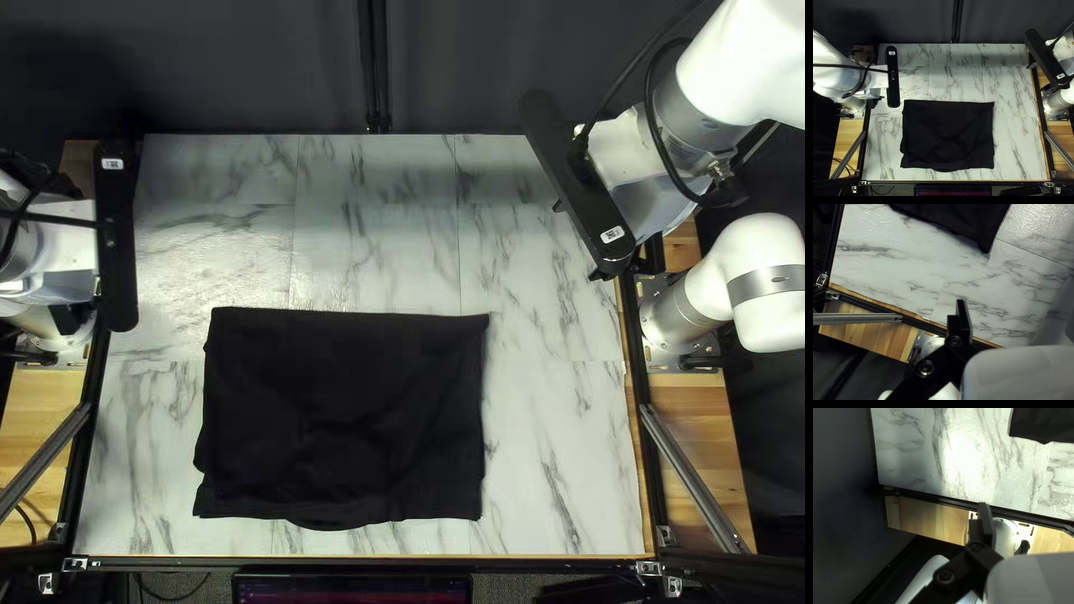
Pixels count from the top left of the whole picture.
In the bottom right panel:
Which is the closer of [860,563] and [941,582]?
[941,582]

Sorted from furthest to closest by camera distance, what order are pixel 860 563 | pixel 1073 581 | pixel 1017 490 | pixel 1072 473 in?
1. pixel 860 563
2. pixel 1017 490
3. pixel 1072 473
4. pixel 1073 581

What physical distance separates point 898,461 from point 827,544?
28.9 cm

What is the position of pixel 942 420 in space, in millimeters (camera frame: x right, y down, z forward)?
(0, -206, 480)

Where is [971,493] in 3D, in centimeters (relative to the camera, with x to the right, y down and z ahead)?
(7.7, -3.2, 52.7)

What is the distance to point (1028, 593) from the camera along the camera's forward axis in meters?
0.061

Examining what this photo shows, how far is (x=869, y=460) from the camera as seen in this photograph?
602mm

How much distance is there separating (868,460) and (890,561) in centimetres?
43.9

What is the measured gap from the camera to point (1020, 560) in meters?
0.072

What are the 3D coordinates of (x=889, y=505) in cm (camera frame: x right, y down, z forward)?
(-17.5, -0.2, 66.4)

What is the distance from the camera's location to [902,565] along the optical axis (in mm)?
860

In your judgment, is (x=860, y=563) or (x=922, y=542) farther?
(x=922, y=542)

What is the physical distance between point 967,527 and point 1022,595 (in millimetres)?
520

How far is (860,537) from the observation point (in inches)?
25.40

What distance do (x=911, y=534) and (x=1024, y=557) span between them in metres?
0.913

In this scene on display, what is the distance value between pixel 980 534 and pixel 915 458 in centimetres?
47.2

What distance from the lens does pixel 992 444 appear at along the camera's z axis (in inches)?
17.94

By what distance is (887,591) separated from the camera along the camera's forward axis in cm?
74.3

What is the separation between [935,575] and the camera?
92mm

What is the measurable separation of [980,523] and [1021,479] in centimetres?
39.1

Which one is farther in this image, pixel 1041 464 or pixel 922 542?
pixel 922 542

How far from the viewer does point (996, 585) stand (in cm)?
6.6

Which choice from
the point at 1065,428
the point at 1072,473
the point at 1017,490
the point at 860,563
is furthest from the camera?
the point at 860,563
